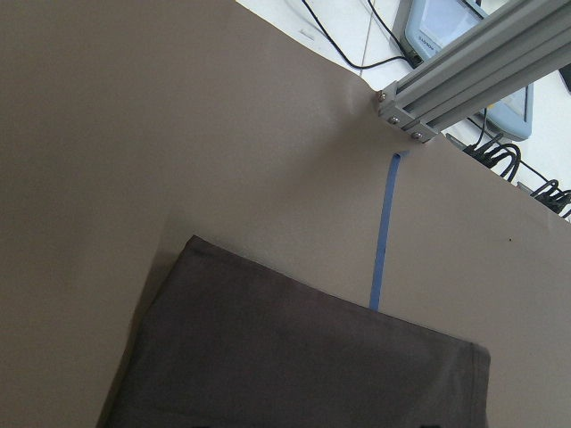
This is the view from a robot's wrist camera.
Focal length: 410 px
What's the depth to the spot at (407, 17) in cm? A rough figure will do. Answer: ~65 cm
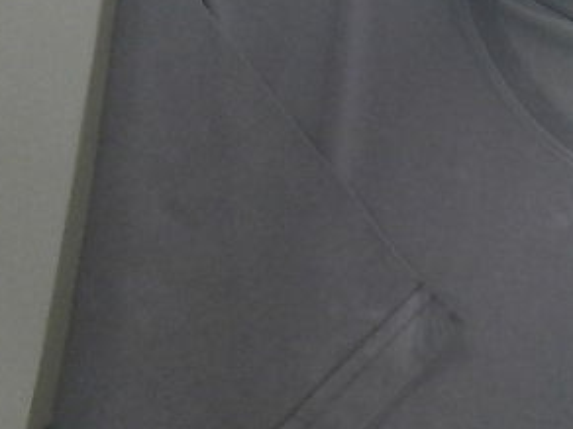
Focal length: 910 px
What's the depth to the spot at (566, 404) in cm? A rough figure will do. Answer: ~35 cm
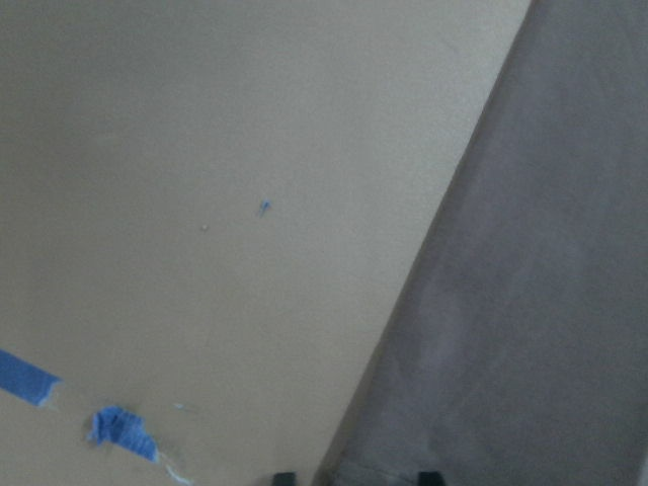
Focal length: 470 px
What's the depth to the spot at (604, 339) in cm? A rough figure will do. Answer: ~18 cm
